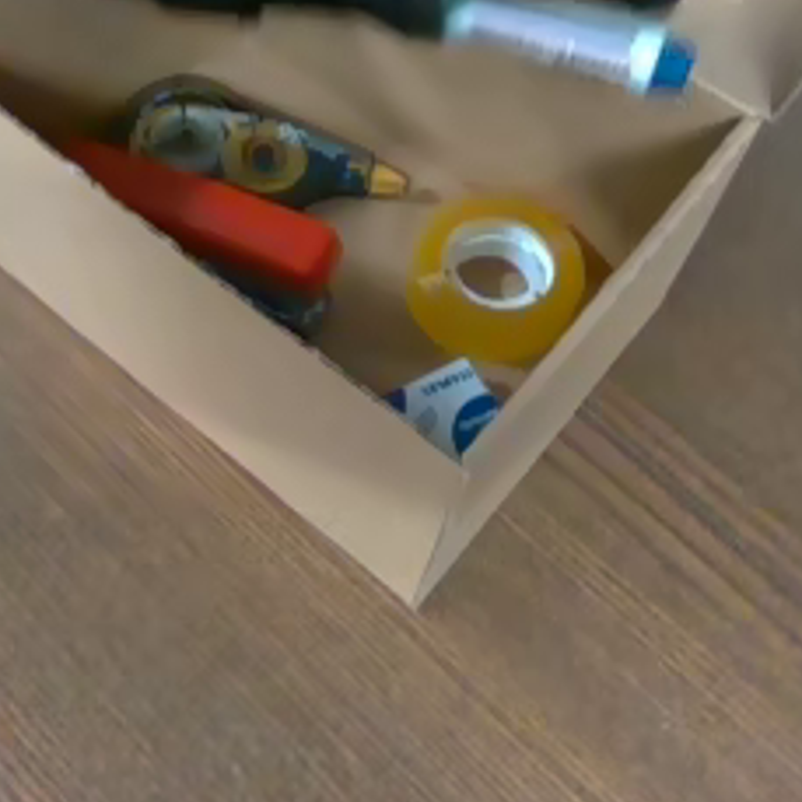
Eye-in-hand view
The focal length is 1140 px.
Verify: width of the yellow tape roll at <488, 316> > 13 cm? Write 1 for yes and 0 for no.
0
If I'm looking through this camera, how far away is the yellow tape roll at <488, 316>?
35.8 cm.
For the log: distance between the yellow tape roll at <488, 316> and the box at <29, 50>?
16.2 cm.
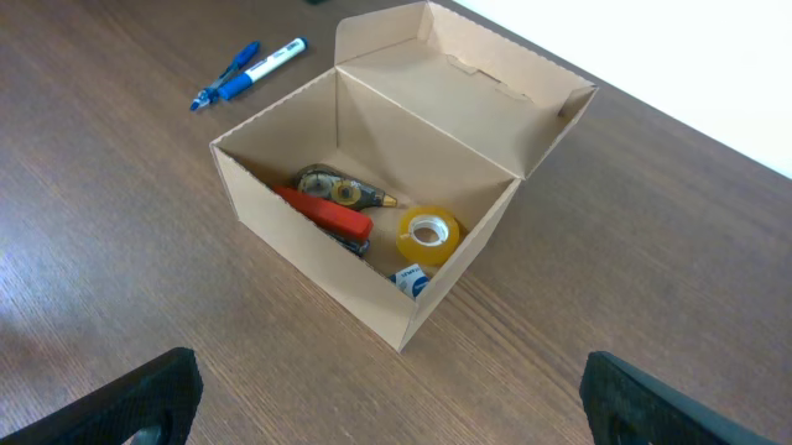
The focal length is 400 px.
If I'm looking through this camera, how far away is the box at <441, 109>?
34.4 cm.
For the log: distance between the yellow tape roll at <427, 251> and the blue-capped marker at <281, 56>?
31.8 cm.
